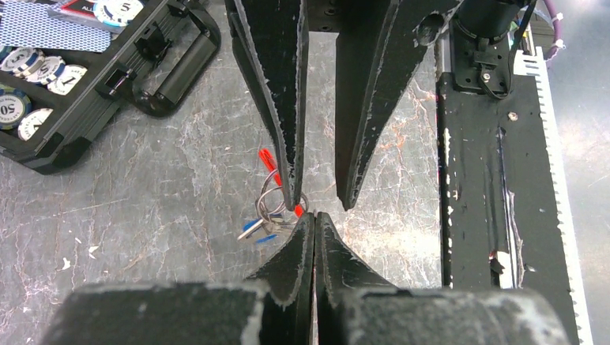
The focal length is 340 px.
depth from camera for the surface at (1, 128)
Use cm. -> 32.4 cm
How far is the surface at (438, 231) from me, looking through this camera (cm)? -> 33.1 cm
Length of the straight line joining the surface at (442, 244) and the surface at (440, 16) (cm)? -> 28.0 cm
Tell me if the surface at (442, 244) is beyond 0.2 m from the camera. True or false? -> True
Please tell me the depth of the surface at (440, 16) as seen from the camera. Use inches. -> 3.7 in
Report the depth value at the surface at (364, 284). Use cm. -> 7.4 cm
